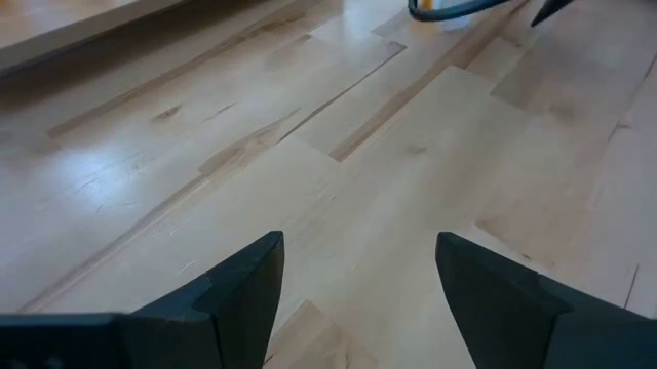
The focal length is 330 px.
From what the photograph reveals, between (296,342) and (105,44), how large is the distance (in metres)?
0.318

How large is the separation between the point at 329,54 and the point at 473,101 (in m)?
0.131

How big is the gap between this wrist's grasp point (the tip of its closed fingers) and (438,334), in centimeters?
7.7

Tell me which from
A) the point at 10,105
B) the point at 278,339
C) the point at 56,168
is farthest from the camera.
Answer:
the point at 10,105

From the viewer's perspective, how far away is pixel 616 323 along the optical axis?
0.046 m

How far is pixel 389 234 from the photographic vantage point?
0.186 m

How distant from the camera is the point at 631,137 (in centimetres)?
23.8

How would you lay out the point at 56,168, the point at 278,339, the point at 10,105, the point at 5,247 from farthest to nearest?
the point at 10,105 > the point at 56,168 > the point at 5,247 > the point at 278,339

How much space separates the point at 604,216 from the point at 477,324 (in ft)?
0.559

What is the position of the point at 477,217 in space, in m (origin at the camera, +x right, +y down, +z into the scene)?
(0.086, 0.018, 0.193)

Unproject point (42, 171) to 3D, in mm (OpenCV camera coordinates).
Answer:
(-183, -10, 209)

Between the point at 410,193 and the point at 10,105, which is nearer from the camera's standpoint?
the point at 410,193

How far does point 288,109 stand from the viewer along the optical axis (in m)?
0.251

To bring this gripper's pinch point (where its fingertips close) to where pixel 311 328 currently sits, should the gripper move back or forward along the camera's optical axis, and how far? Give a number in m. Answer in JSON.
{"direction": "forward", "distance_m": 0.045}

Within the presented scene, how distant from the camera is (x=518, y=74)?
0.285 metres

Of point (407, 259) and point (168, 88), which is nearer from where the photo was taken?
point (407, 259)

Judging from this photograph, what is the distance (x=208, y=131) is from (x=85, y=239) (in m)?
0.099

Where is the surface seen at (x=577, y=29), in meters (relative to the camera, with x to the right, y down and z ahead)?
(0.253, -0.163, 0.338)

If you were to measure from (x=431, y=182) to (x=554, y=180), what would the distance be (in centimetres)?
8.1

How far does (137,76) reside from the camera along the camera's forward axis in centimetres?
27.2

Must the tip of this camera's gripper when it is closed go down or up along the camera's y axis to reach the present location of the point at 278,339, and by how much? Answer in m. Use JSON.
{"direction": "down", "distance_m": 0.050}

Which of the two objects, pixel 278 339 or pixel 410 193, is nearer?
pixel 278 339

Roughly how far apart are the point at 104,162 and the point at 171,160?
0.044 m

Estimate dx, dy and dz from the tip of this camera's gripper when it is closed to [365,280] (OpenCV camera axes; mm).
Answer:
(7, 28, 59)

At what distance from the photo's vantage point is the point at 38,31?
22.7 cm

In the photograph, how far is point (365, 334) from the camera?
153mm

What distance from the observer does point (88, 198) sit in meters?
0.197
